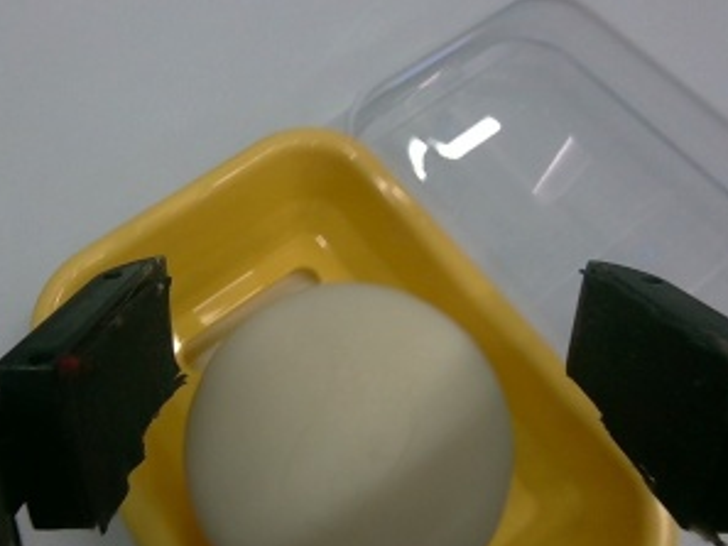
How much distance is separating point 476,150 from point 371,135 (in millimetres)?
35

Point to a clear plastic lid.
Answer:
(601, 175)

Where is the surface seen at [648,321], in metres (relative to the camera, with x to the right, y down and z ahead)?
(0.040, 0.007, 0.078)

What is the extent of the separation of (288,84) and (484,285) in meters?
0.10

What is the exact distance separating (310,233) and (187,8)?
0.10 m

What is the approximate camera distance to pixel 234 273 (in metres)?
0.16

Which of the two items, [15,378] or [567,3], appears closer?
[15,378]

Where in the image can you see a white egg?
(351, 427)

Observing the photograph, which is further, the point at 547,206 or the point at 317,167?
the point at 547,206

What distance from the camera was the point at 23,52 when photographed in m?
0.18

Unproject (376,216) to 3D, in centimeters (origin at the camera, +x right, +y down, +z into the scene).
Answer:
(0.3, -1.5, 14.4)

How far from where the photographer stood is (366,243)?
0.15m

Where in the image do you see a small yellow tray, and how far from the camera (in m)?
(295,211), 0.155 m

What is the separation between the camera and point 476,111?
0.605 feet

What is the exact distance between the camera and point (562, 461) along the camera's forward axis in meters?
0.14

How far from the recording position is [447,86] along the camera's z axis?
0.616 feet

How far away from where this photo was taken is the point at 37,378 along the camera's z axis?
6.1 centimetres

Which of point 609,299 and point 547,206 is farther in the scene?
point 547,206

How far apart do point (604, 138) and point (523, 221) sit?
44 millimetres

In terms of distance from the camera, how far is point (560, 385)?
12.6 centimetres
